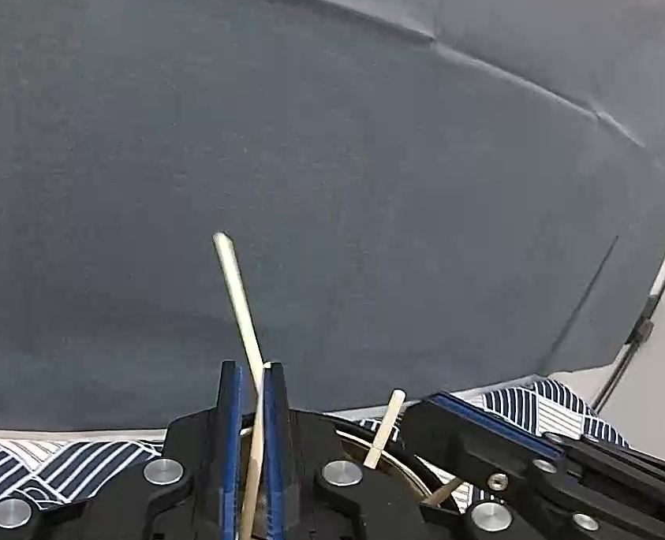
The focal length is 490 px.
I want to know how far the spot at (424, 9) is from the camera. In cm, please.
25.9 cm
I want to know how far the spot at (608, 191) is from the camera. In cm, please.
45.0 cm
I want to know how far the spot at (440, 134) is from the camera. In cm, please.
31.1 cm
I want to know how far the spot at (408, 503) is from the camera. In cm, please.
7.3 cm
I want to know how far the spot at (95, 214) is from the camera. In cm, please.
23.3 cm
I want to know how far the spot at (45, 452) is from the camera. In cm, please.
28.2 cm
